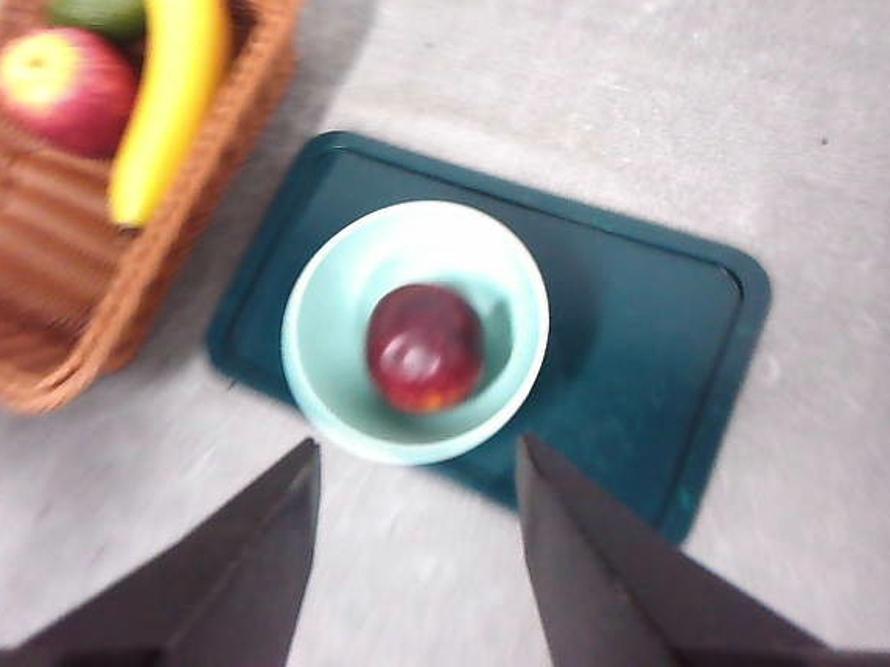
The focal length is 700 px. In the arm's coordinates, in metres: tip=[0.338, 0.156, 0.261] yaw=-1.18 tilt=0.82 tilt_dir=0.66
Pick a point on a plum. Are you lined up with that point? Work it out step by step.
Plum: pixel (427, 345)
Where the gripper would land if it went straight down: (544, 546)
Offset right in the image ≈ -0.038 m
Offset up in the image ≈ 0.077 m
Image right, in the arm's axes = (cos(yaw), sin(yaw)) = (cos(-1.18), sin(-1.18)) = (0.381, -0.925)
Image up, in the arm's axes = (-sin(yaw), cos(yaw)) = (0.925, 0.381)
Move = offset right × image right + offset up × image up = -0.038 × (0.381, -0.925) + 0.077 × (0.925, 0.381) = (0.057, 0.064) m
Target = tip + move = (0.338, 0.156) + (0.057, 0.064) = (0.395, 0.220) m
Length of the move = √(0.057² + 0.064²) = 0.086 m
Lined up (within 0.02 m)? 0.086 ≥ 0.02, so no
